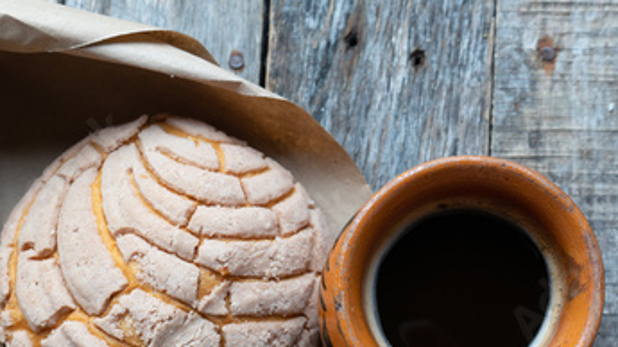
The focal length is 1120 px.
Q: If I'm looking through this camera, how far away is the black coffee @ (461, 294)?
A: 543 mm
B: 357 mm
A: B
Q: If you measured straight from the black coffee @ (461, 294) to the brown ceramic mug @ (443, 322) with a ruler, what would you get?
A: 11 mm
